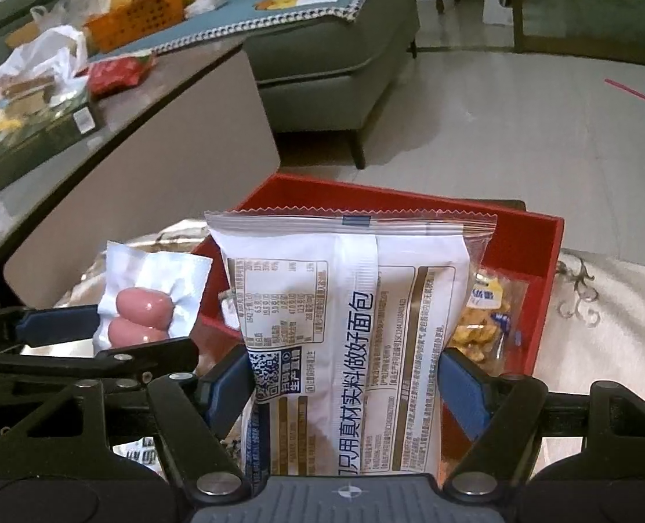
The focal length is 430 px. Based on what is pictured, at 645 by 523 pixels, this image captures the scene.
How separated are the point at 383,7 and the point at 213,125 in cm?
54.4

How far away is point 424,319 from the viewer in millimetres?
133

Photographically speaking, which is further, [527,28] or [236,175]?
[527,28]

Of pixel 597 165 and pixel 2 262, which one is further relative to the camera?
pixel 597 165

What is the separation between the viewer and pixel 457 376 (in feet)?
0.381

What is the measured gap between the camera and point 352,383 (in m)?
0.133

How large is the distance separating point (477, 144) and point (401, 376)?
1012 millimetres

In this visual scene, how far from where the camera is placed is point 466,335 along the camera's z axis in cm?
28.0

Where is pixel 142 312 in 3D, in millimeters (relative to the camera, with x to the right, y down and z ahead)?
(-85, 24, 191)

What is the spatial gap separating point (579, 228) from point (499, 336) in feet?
1.975

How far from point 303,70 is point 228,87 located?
0.689 feet

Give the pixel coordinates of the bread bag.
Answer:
(350, 327)

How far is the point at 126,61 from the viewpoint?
67.3 cm

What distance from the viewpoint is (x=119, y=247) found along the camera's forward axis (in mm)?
215

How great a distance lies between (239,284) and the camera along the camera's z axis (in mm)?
130

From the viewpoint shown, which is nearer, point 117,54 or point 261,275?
point 261,275

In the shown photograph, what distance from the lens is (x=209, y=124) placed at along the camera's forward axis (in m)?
0.671

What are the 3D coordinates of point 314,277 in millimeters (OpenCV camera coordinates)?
(-2, 5, 130)
